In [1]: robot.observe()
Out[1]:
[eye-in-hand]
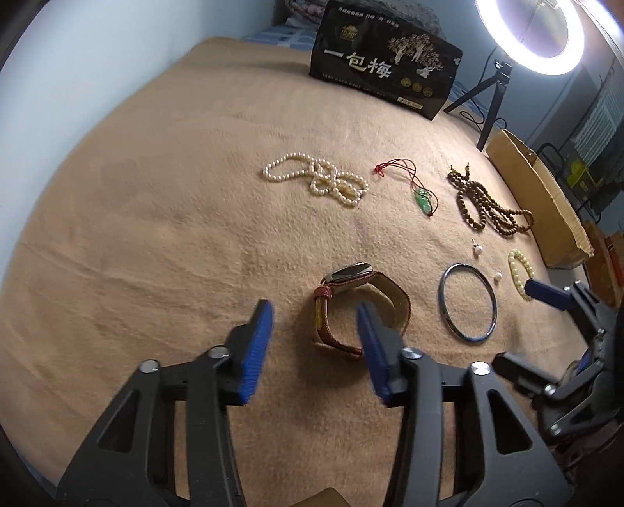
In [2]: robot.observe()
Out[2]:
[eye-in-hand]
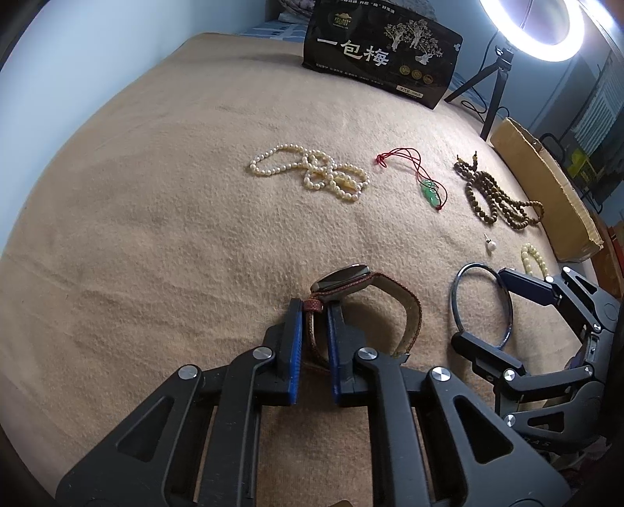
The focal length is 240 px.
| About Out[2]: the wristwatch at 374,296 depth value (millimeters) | 132 |
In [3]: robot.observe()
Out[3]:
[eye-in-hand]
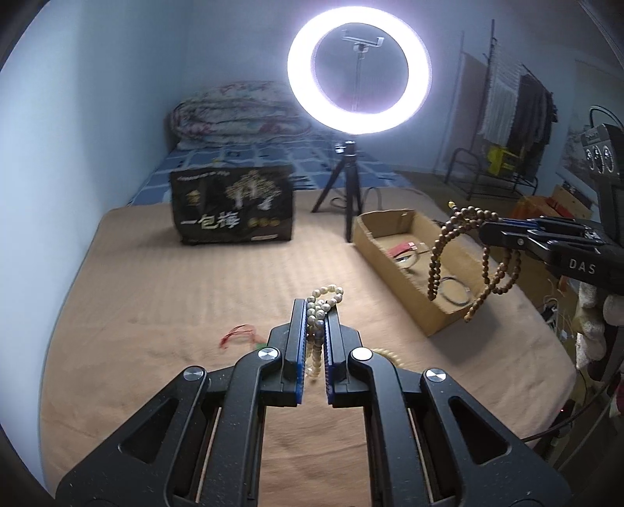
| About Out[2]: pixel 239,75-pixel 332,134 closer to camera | pixel 332,134 |
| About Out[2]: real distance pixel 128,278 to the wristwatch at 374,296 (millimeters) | 142 |
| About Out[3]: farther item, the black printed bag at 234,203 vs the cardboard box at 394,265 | black printed bag |
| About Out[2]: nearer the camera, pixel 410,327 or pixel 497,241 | pixel 410,327 |
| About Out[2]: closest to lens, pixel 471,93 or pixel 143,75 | pixel 143,75 |
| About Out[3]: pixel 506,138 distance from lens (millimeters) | 1515 |
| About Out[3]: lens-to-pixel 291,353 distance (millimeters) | 77 |
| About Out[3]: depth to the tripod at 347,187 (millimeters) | 476 |
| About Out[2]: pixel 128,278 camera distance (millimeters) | 105 |
